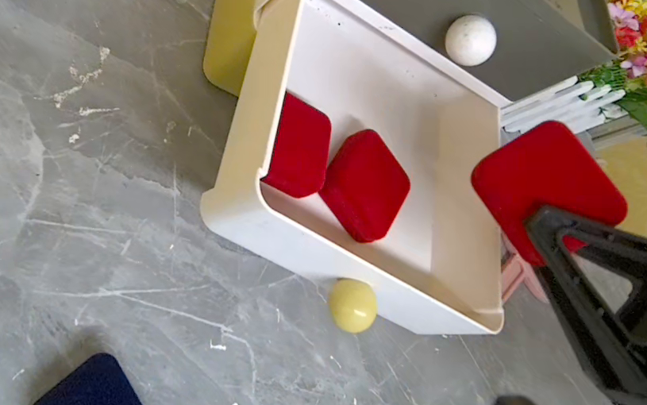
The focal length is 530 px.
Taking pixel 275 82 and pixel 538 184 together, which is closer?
pixel 275 82

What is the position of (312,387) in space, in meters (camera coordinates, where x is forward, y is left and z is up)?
(0.418, 0.013, -0.125)

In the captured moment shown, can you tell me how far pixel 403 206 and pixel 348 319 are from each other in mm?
123

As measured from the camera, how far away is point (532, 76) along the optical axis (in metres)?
0.390

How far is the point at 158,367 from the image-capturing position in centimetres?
33.9

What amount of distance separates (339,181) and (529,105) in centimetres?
38.8

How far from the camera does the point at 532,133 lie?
0.324m

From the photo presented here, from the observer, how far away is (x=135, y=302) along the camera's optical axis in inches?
13.27

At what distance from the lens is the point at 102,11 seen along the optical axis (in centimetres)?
36.4

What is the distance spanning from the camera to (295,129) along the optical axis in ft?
1.077

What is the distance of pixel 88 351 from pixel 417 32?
277mm

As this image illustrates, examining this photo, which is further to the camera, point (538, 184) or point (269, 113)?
point (538, 184)

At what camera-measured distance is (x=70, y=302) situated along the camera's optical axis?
30.9 centimetres

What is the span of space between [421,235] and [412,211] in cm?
1.8

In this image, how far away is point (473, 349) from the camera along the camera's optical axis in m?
0.559

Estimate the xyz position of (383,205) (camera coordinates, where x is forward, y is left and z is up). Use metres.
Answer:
(0.367, -0.036, 0.001)

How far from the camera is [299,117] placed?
33.2cm

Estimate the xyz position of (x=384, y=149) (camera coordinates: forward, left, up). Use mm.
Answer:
(380, -39, 36)

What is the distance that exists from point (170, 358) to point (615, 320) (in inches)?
9.51

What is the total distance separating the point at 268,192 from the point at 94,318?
0.128 m
